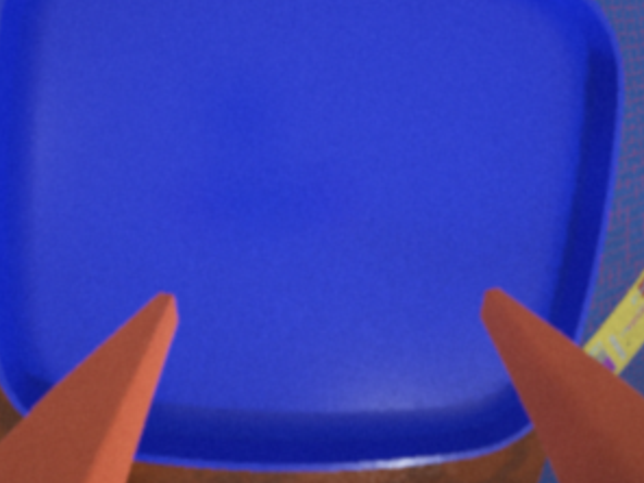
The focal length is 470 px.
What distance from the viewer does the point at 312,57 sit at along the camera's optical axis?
0.650ft

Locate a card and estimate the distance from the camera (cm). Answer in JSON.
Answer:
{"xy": [629, 325], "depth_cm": 28.2}

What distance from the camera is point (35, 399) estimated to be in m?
0.212

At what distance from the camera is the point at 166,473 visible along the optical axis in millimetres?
249

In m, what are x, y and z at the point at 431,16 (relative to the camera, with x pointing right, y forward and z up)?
(0.055, 0.202, 0.106)

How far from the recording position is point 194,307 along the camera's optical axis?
0.723 ft

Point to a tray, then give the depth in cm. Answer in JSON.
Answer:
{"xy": [290, 175], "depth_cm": 21.1}

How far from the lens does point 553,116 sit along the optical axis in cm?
22.7

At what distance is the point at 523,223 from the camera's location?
239 millimetres

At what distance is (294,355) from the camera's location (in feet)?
0.775

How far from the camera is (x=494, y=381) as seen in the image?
0.870 ft

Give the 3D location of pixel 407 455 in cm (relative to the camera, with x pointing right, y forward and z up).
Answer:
(4.9, 24.7, -12.4)
